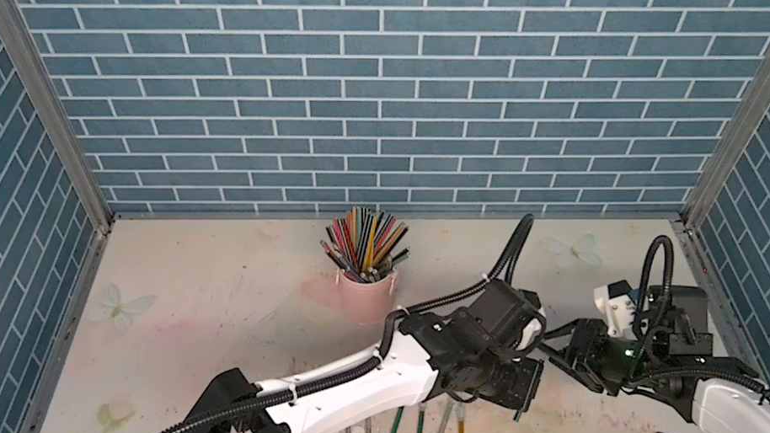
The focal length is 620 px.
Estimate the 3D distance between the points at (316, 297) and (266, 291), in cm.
9.2
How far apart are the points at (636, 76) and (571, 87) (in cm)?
10.4
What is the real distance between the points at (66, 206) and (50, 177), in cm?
6.9
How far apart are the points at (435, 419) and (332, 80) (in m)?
0.579
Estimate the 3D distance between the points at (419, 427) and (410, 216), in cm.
46.0
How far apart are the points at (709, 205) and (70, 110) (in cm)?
121.7
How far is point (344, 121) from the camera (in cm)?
109.9
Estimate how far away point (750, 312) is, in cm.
110.8
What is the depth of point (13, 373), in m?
0.972
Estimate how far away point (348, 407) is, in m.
0.546
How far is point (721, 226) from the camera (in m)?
1.197
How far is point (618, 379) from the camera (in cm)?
77.3
